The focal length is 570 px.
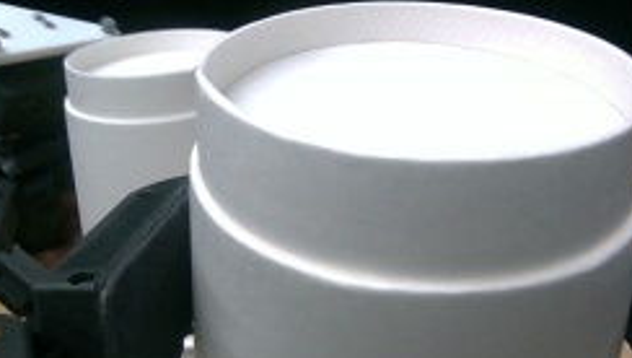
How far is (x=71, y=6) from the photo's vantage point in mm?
1123

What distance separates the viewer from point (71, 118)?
0.609 feet

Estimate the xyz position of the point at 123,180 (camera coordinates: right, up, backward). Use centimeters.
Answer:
(-6.1, -0.1, -18.4)

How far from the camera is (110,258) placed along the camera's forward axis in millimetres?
72

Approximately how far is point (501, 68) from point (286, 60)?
0.116 ft

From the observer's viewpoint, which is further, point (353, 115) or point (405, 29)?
point (405, 29)

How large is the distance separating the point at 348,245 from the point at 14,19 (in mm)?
241

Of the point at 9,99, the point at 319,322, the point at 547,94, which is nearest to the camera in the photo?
the point at 319,322

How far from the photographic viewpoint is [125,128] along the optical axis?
178 mm

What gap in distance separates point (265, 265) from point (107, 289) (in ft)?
0.06

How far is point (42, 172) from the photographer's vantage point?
0.852 ft

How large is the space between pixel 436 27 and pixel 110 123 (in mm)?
116

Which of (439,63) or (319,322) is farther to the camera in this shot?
(439,63)

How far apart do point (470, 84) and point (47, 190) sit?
0.23 meters

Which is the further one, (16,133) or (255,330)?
(16,133)

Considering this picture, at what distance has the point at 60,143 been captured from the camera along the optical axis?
0.876ft

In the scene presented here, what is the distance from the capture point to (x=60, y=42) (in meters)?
0.24

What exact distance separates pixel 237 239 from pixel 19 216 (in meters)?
0.23

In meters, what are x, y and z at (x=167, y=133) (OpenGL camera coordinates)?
(-0.047, 0.014, -0.180)

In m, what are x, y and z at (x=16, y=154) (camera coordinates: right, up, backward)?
(-0.129, 0.011, -0.250)

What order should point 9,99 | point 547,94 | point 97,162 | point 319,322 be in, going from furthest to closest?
point 9,99, point 97,162, point 547,94, point 319,322

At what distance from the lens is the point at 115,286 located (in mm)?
68

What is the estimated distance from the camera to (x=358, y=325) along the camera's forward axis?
5.9 cm
